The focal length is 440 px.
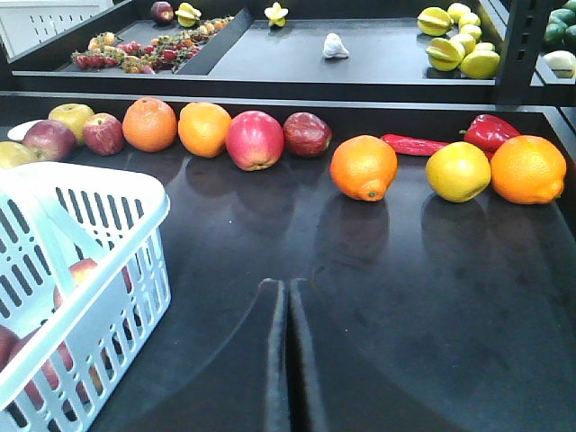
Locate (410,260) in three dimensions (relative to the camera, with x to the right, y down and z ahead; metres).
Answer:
(0.147, 0.072, 0.545)

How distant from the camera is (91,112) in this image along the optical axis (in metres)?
0.82

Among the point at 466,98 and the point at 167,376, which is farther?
the point at 466,98

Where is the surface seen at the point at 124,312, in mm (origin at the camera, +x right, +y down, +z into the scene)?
(-152, 102, 412)

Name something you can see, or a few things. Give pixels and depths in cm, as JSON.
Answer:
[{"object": "basket", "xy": [99, 269], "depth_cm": 34.1}]

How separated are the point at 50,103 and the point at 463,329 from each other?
0.83 m

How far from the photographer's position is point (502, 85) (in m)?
0.73

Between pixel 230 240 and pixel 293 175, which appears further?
pixel 293 175

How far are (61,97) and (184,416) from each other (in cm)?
93.1

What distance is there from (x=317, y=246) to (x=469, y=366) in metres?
0.22

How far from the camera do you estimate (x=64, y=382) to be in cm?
34.1

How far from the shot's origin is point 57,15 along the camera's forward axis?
1514 mm

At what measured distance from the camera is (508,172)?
1.928 feet

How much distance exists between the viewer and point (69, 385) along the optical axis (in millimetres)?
347

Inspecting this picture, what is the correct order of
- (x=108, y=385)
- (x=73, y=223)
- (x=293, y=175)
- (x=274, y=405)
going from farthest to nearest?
1. (x=293, y=175)
2. (x=73, y=223)
3. (x=108, y=385)
4. (x=274, y=405)

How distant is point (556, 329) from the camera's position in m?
0.45

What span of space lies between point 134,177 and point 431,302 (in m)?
0.34

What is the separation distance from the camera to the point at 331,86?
84.3 centimetres
